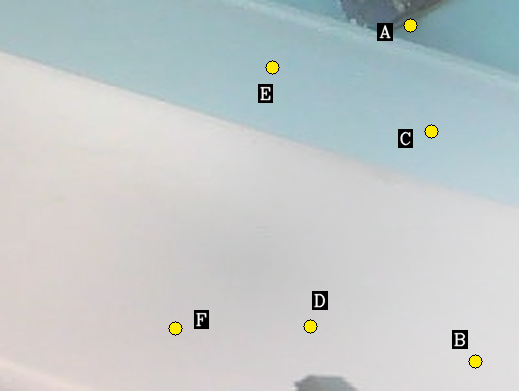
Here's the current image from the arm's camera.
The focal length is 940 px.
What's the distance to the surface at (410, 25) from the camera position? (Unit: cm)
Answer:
36.9
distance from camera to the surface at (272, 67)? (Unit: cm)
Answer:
28.5
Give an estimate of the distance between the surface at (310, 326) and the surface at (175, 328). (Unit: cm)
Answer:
4.9
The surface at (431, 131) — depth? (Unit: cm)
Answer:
30.5
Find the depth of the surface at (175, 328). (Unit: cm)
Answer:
32.6
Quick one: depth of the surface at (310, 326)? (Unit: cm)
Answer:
33.9
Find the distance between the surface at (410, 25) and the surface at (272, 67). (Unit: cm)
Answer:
10.2
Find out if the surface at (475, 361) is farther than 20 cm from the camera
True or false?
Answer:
True
